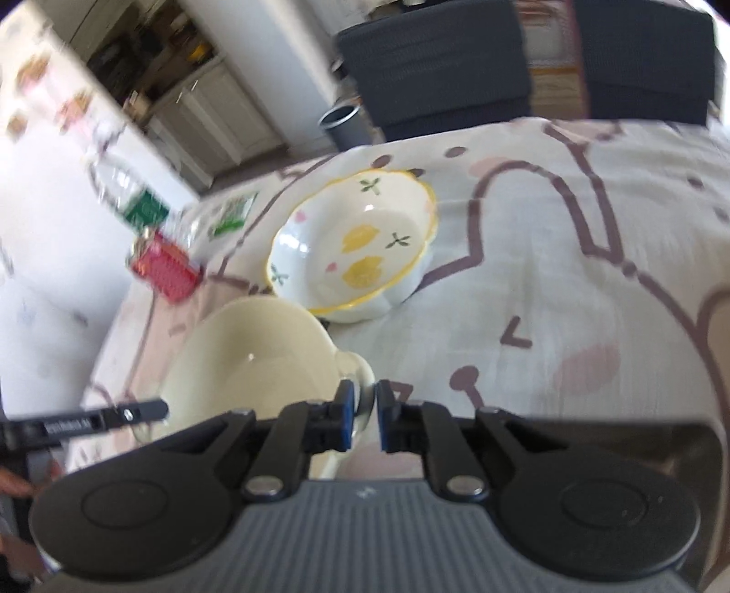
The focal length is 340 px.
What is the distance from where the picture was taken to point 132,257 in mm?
343

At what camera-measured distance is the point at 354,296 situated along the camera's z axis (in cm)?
27.5

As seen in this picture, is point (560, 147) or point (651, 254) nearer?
point (651, 254)

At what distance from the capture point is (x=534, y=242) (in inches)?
9.30

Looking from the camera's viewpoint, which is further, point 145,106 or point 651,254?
point 145,106

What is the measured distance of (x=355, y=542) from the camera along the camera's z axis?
0.044 m

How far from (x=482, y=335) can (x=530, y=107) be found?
682 mm

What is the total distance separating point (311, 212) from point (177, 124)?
253.8 centimetres

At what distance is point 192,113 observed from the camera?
1.909 metres

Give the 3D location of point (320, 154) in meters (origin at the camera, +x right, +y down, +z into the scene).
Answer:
(-0.283, -0.992, 2.002)

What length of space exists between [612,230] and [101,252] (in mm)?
1136

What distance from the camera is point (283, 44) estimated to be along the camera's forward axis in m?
1.411

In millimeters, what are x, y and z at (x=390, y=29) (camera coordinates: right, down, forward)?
(52, -554, 500)

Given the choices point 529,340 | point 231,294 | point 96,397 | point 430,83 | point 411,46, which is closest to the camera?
point 529,340

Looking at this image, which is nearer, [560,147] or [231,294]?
[560,147]

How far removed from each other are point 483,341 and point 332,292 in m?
0.133

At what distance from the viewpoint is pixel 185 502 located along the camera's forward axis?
0.156ft

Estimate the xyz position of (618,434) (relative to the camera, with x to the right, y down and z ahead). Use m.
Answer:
(0.123, 0.060, 0.122)

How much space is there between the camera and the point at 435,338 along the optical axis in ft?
0.765

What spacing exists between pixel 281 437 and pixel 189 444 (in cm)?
2.4

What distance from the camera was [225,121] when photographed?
199.0 cm

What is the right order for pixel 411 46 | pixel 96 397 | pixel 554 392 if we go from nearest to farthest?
pixel 554 392, pixel 96 397, pixel 411 46

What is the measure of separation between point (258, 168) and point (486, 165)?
7.725 ft
